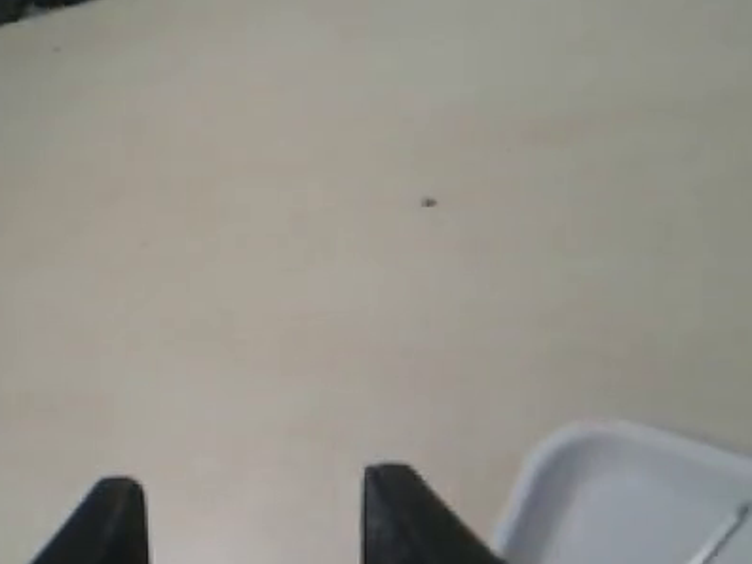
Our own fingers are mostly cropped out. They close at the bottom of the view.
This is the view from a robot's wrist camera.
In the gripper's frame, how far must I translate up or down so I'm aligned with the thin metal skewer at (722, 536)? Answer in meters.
0.108 meters down

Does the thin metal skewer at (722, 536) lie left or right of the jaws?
right

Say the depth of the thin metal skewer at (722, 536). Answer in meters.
0.306 meters

